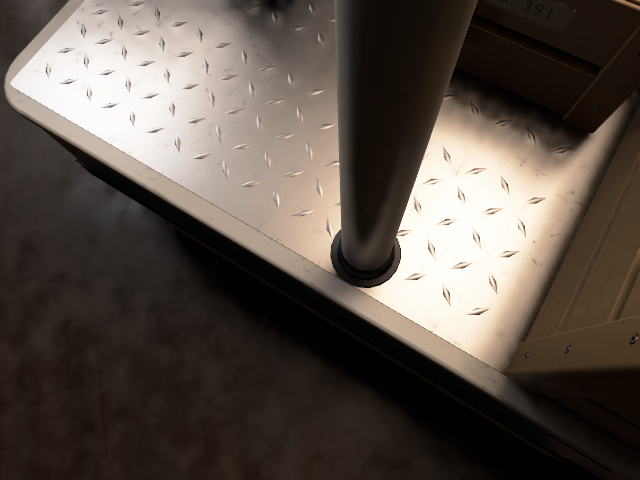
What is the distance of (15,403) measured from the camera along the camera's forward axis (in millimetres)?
628

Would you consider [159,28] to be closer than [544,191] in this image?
No

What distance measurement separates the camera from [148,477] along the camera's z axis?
1.937 ft

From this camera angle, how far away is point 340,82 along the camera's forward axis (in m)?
0.154

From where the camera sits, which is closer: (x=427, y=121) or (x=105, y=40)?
(x=427, y=121)

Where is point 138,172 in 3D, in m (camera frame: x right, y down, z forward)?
(-0.169, -0.063, 0.421)

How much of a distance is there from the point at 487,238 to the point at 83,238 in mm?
595

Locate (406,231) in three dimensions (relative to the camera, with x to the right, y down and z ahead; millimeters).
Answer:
(74, -7, 388)

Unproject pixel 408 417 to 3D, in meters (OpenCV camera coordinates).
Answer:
(0.116, 0.233, 0.595)

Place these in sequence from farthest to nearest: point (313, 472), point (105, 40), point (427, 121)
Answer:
point (313, 472) → point (105, 40) → point (427, 121)

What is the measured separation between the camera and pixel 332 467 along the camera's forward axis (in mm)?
582

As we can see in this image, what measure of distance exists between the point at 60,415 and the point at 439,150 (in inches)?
23.71

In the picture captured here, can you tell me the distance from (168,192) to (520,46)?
12.87 inches

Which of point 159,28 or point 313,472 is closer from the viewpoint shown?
point 159,28

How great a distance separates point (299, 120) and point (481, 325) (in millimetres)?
244

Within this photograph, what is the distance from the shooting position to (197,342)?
2.097 ft

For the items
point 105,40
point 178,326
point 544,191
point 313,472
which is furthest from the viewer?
point 178,326

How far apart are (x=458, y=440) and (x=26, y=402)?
1.930ft

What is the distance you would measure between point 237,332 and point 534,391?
0.409 m

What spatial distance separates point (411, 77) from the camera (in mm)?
132

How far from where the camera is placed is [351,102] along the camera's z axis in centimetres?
15.5

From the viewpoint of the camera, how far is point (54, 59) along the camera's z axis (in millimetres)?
465

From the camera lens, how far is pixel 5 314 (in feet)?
2.188
